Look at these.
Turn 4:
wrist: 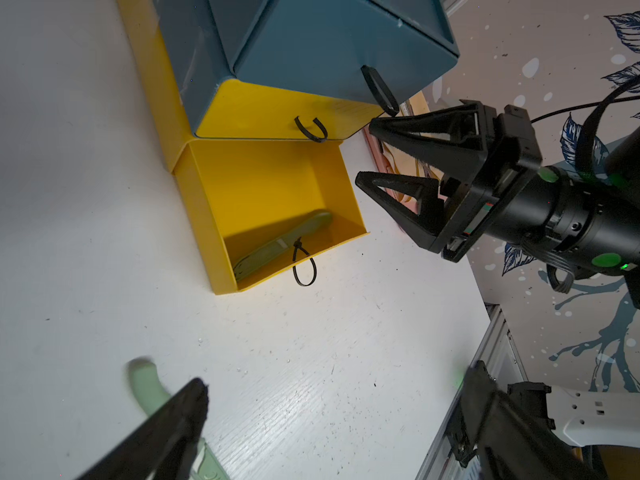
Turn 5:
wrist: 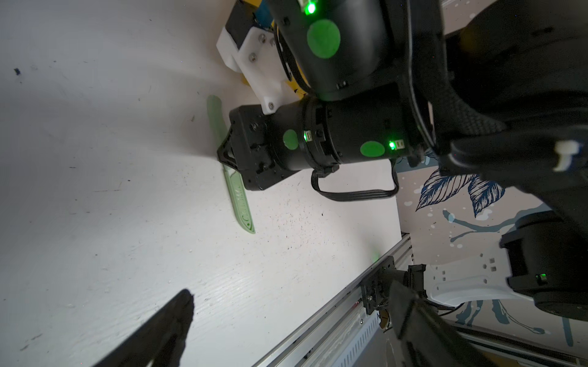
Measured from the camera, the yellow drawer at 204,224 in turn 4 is 249mm away.
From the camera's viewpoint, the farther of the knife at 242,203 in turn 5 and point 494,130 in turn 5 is the knife at 242,203 in turn 5.
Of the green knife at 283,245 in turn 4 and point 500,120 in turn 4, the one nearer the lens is point 500,120 in turn 4.
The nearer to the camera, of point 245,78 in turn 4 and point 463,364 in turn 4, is point 245,78 in turn 4.
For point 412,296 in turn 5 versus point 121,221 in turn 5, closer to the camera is point 412,296 in turn 5.
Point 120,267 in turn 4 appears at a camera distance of 237mm.
